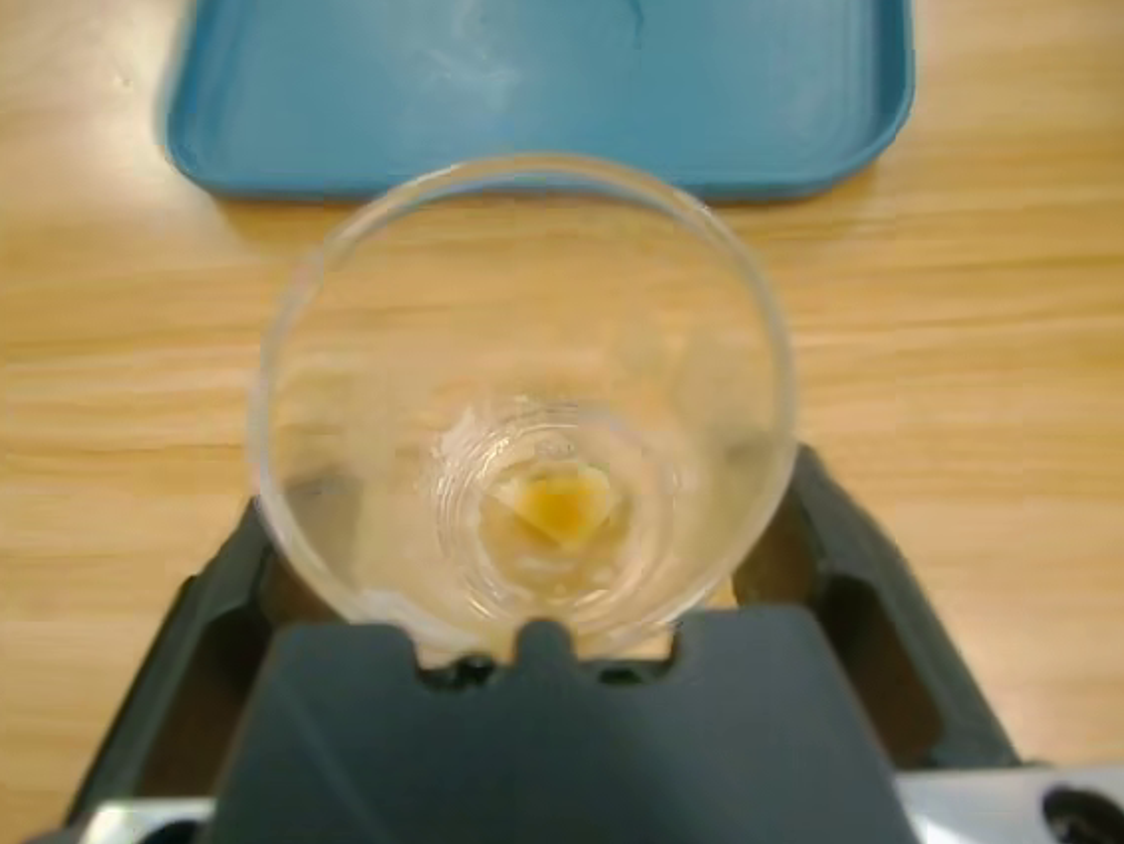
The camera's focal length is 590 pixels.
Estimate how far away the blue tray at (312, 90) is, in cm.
19.4
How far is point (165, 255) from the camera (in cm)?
20.5
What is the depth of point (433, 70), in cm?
19.9
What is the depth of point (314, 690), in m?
0.05
